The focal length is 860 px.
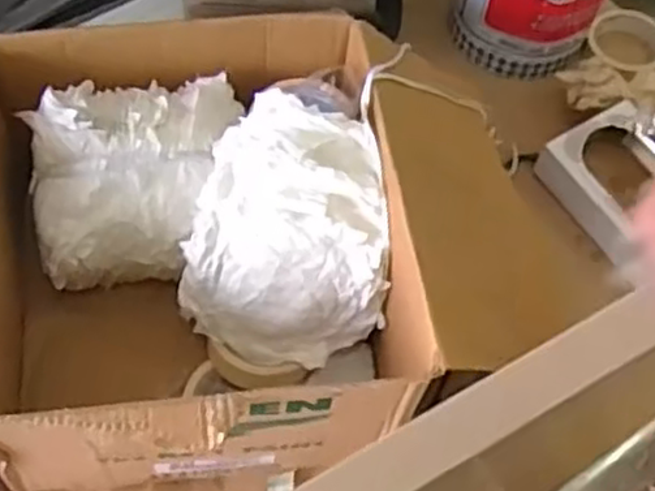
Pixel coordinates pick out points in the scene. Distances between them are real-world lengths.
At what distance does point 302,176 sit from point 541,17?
39.4 centimetres

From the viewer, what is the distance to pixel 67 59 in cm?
75.6

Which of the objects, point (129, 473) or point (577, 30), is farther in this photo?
point (577, 30)

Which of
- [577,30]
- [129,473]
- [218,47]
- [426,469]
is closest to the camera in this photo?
[426,469]

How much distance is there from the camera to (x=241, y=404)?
0.607 metres

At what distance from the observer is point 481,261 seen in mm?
696

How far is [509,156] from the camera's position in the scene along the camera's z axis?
0.934m

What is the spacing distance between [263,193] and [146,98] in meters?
0.156

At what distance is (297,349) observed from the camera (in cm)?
76.6

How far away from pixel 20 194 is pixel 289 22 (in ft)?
0.957

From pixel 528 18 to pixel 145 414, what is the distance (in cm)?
61.1

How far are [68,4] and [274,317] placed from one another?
48.9cm

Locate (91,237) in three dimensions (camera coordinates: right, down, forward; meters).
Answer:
(-0.202, -0.007, 0.731)

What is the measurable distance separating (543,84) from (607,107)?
0.282 feet

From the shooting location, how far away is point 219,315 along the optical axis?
2.450 ft

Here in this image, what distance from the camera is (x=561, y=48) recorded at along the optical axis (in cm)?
97.4

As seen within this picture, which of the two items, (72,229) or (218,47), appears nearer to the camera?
(72,229)

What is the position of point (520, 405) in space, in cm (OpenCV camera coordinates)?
(6.9, 5.7, 31.2)

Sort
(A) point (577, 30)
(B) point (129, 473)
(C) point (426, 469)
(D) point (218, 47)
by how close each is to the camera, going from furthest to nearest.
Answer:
(A) point (577, 30)
(D) point (218, 47)
(B) point (129, 473)
(C) point (426, 469)

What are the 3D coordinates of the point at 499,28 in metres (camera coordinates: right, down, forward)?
(0.190, -0.241, 0.959)

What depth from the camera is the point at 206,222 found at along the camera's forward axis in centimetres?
71.3

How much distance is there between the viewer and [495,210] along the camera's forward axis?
74.5 cm

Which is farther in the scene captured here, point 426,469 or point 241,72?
point 241,72
